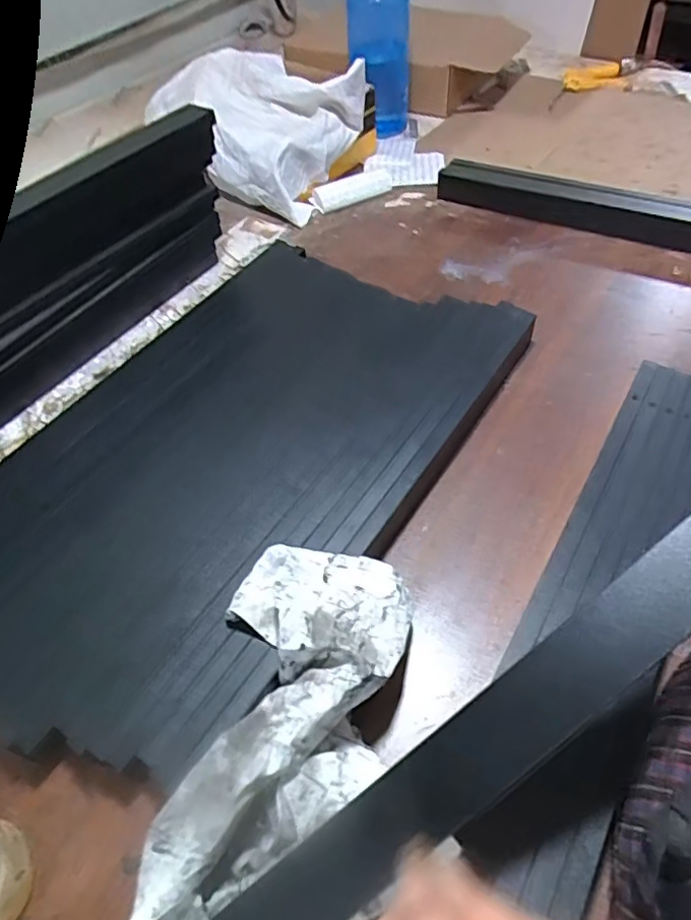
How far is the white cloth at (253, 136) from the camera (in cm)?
93.1
